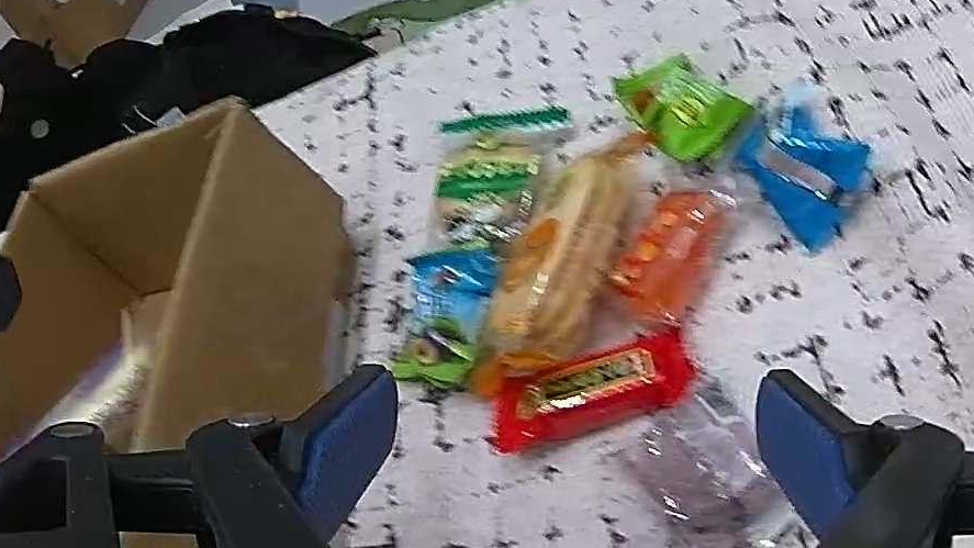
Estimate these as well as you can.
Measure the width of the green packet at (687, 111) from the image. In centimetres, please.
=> I'd put it at 3.1 centimetres.
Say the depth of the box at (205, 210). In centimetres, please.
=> Estimated at 27.8 centimetres.
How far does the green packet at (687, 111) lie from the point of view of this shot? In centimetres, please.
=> Approximately 32.0 centimetres.
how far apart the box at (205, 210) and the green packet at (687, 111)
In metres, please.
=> Best guess: 0.188 metres.
